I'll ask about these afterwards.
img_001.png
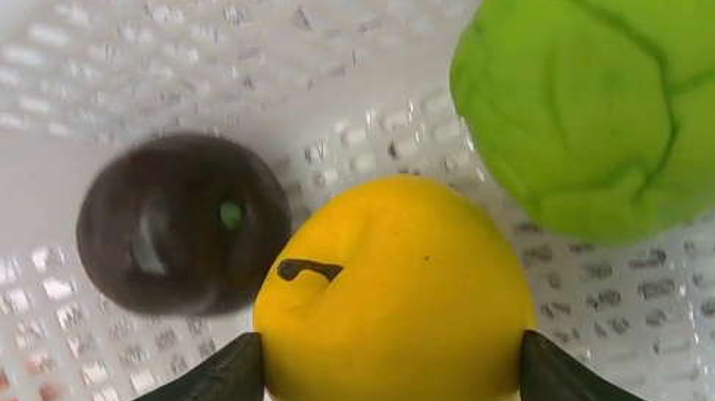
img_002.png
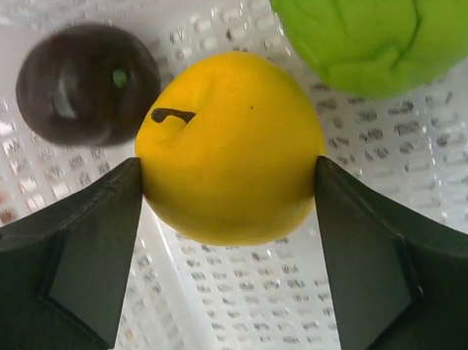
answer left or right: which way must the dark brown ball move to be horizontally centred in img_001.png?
right
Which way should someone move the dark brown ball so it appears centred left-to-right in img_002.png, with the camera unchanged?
right
